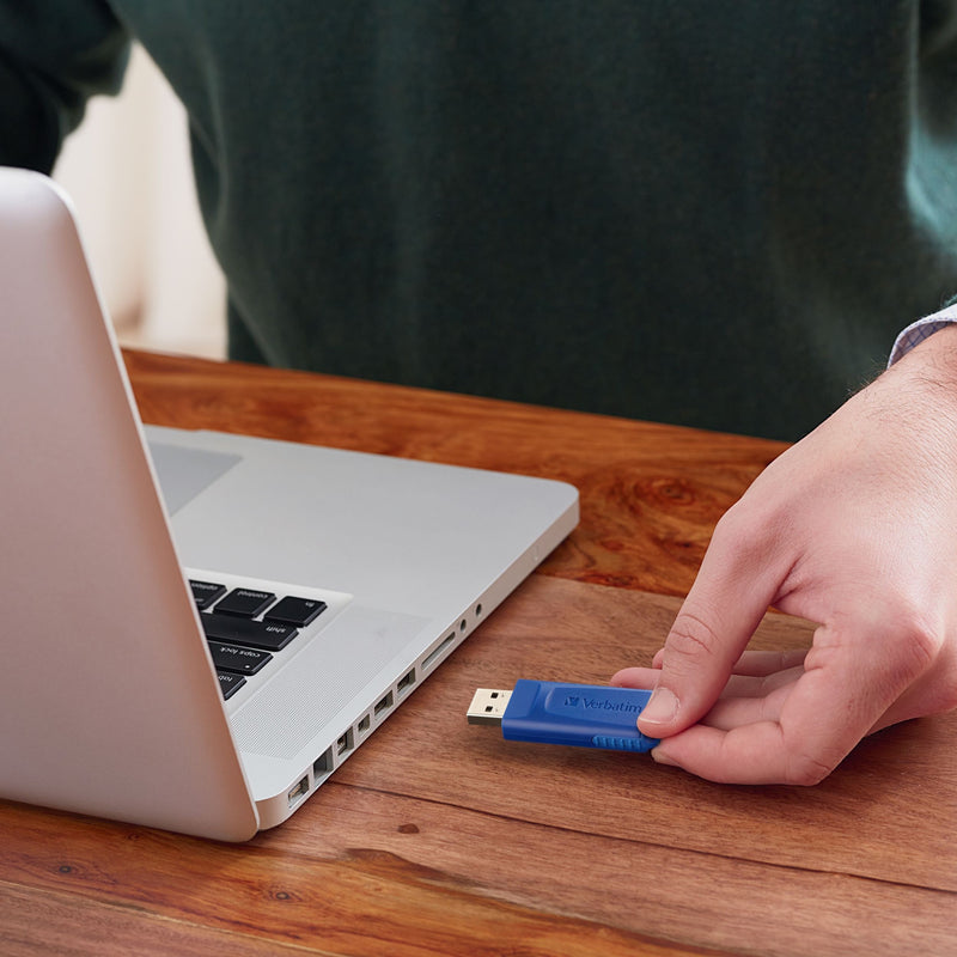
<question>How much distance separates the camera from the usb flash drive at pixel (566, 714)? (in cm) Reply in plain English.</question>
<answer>Roughly 59.9 cm from the viewpoint.</answer>
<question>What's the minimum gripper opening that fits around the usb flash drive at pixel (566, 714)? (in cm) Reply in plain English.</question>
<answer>1.8 cm, roughly.</answer>
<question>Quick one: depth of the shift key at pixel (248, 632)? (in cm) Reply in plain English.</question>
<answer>I'd estimate 63.8 cm.</answer>
